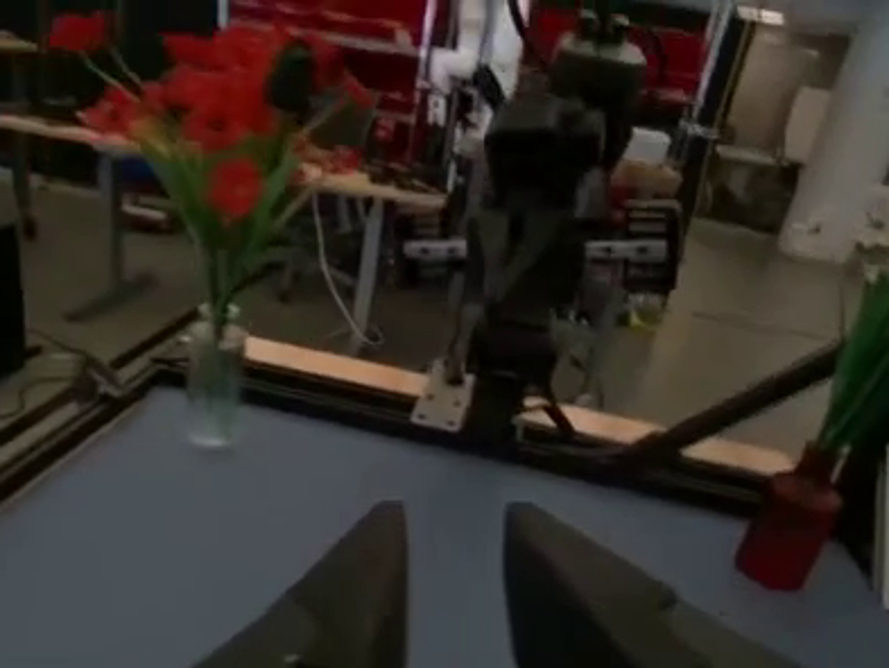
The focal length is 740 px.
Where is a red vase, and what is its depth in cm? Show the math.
Location: (788, 526)
Endpoints: (762, 584), (828, 453)
Span in the image = sqrt((828 - 762)^2 + (584 - 453)^2) = 147 px
Physical span ≈ 12.4 cm
Depth = focal length * physical span / span in the image = 740 * 12.4 / 147 = 62.4 cm
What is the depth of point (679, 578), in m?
0.616
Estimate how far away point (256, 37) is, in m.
0.522
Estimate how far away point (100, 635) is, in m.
0.463
